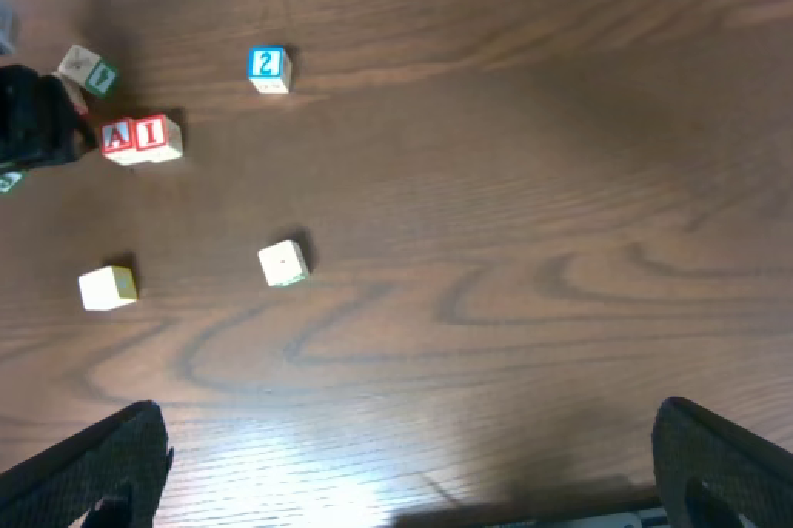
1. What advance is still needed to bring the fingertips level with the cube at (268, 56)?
40.0cm.
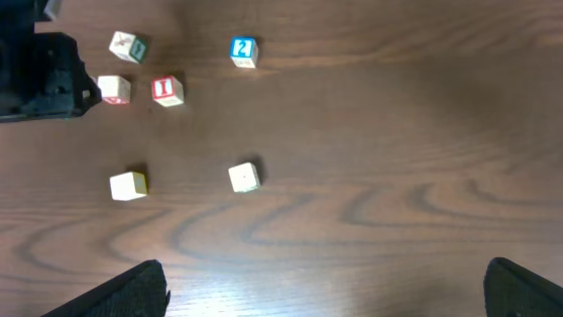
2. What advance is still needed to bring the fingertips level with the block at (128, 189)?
29.6cm.
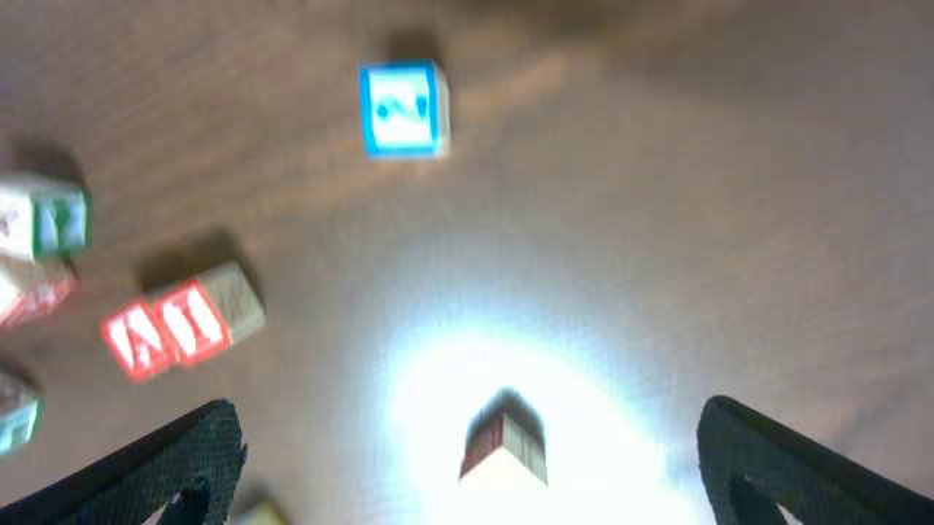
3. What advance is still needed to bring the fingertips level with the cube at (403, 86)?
11.6cm.
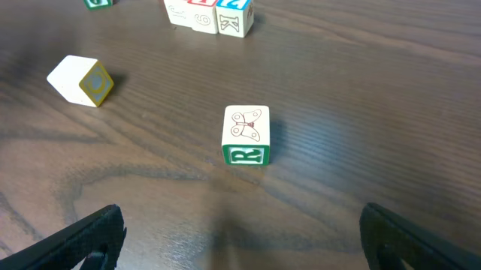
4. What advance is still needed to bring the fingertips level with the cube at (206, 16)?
19.7cm.
